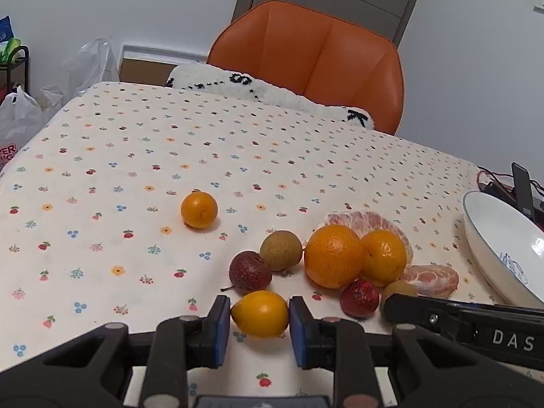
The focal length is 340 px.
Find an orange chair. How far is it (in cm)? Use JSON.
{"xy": [311, 60], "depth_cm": 78.9}
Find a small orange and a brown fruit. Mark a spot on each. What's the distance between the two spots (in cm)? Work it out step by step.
Small orange: pixel (199, 209), depth ≈ 22.7 cm
Brown fruit: pixel (280, 250), depth ≈ 21.5 cm
Gap across the image ≈ 6.0 cm
Depth gap = 22.7 - 21.5 = 1.2 cm
Total distance = √(gap across the image² + depth gap²) = √(6.0² + 1.2²) = 6.1 cm
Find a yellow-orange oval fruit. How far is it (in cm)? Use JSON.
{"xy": [261, 313], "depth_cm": 14.8}
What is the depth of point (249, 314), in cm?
15.0
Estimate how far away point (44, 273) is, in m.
0.168
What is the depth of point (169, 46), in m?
1.457
